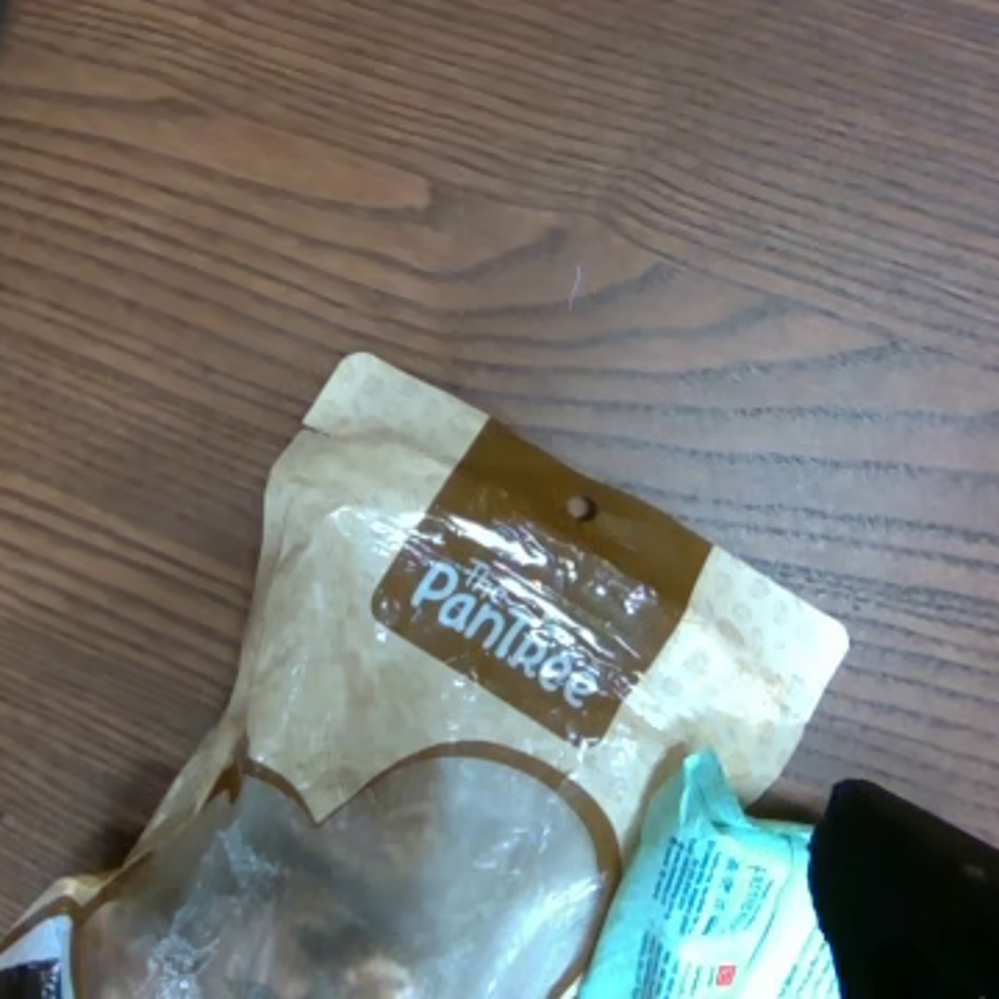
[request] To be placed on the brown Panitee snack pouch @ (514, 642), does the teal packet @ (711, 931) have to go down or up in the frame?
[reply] up
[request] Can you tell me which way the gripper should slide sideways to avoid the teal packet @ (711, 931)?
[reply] left
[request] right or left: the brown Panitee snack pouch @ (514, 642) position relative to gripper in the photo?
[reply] right
